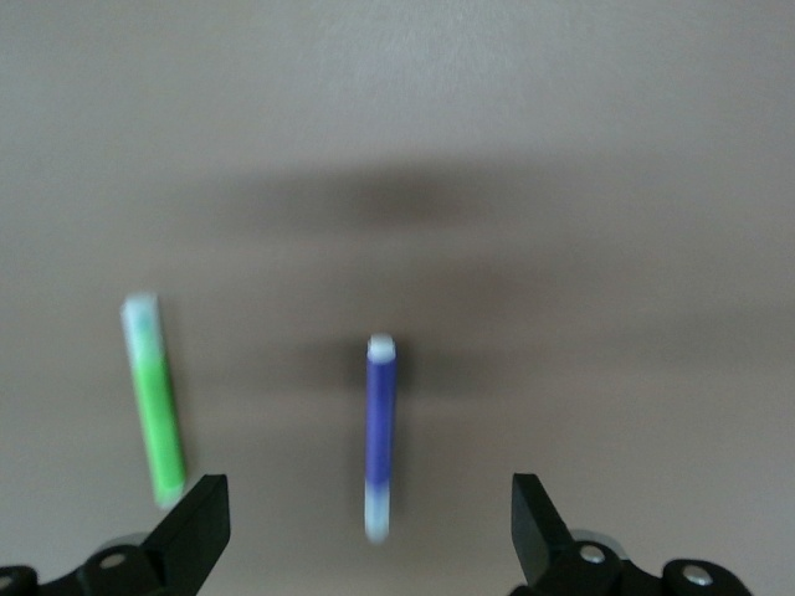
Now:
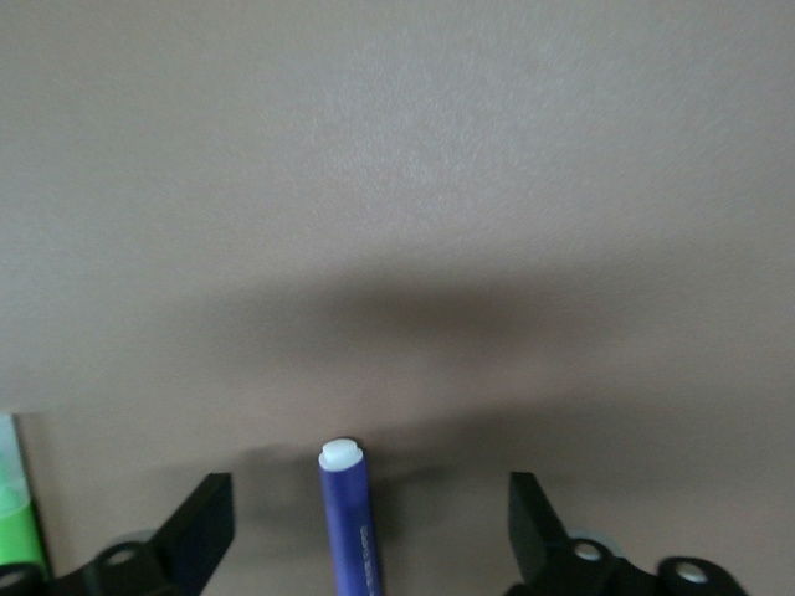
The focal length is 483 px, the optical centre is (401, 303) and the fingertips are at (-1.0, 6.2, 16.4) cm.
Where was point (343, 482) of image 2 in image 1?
[382, 373]
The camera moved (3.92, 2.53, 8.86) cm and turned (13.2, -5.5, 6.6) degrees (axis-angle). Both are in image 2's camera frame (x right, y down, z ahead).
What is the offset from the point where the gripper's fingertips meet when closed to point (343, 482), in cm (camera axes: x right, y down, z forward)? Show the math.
Match in image 1: (382, 373)
Lens distortion: small
With the camera's turn undone = (382, 373) rotated by (-13.2, 5.5, -6.6) degrees = (444, 492)
Disparity in x = 444 - 343 = 101 px
Pixels from centre = 444 - 401 = 43 px
Depth = (focal length * move right - pixels from centre * move ahead) / disparity = (483 * 3.92 - 43 * 8.86) / 101 = (1893.36 - 380.98) / 101 = 1512.38 / 101 = 15.0 cm
Right of the camera = (x - centre x) * depth / focal length = (343 - 401) * 15.0 / 483 = -1.8 cm
Down from the camera = (y - centre y) * depth / focal length = (482 - 303) * 15.0 / 483 = 5.6 cm
From the fingertips = (right, down, depth) - fingertips = (-1.8, 5.6, 15.0) - (-1.0, 6.2, 16.4) = (-0.8, -0.6, -1.4) cm
Would the fingertips close on that exact spot? yes
